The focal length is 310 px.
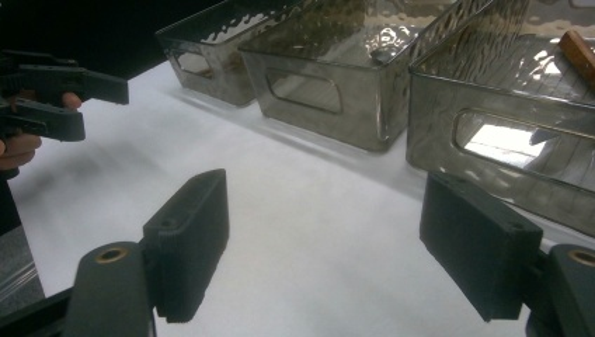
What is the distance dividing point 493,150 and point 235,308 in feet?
0.693

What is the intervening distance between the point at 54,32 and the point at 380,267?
0.631 m

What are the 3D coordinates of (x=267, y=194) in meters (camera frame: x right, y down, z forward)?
(-0.024, 0.021, 0.246)

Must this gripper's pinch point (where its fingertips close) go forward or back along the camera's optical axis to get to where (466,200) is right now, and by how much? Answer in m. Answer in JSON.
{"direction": "back", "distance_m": 0.034}

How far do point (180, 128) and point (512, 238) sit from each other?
0.349 meters

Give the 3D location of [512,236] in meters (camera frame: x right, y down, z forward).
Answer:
(0.046, 0.015, 0.065)

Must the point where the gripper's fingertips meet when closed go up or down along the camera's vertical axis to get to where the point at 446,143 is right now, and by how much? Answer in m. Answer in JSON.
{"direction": "up", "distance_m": 0.022}

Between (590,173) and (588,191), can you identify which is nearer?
(588,191)

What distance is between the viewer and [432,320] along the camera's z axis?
155 millimetres

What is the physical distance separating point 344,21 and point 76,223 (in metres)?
0.380

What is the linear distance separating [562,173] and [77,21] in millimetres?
685

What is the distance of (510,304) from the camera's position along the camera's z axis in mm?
69

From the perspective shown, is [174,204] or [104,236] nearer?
[174,204]

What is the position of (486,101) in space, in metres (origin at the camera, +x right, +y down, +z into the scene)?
(0.101, -0.035, 0.161)

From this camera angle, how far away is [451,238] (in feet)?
0.277

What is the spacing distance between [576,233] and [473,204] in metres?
0.150

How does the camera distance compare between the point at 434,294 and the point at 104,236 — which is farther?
the point at 104,236

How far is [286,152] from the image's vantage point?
0.924 feet

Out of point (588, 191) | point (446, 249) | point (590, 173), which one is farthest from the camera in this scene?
point (590, 173)

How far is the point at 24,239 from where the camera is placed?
0.289m

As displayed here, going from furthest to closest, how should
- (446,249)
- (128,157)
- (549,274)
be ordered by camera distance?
(128,157) → (446,249) → (549,274)

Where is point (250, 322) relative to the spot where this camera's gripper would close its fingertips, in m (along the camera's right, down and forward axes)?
(-0.035, 0.081, 0.061)

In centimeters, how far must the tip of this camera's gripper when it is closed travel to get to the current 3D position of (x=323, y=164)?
14.7

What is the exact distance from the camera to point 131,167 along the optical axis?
1.035ft

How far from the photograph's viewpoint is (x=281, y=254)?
0.664 ft

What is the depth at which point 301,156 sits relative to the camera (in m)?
0.273

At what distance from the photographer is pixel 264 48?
309 millimetres
